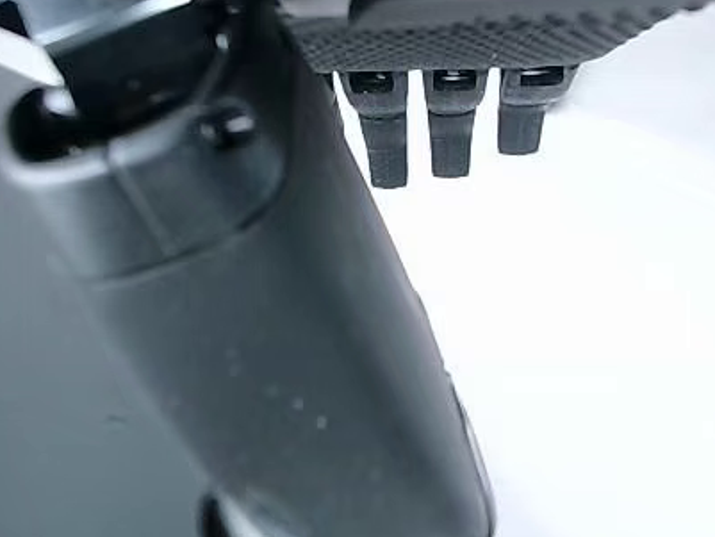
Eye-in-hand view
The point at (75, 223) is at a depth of 2.2 in.
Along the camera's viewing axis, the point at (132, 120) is 2.2 in out.
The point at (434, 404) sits 3.5 in from the camera.
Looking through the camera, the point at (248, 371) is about 2.8 in away.
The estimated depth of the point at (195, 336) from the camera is 2.6 in.
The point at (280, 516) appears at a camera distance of 3.4 in.
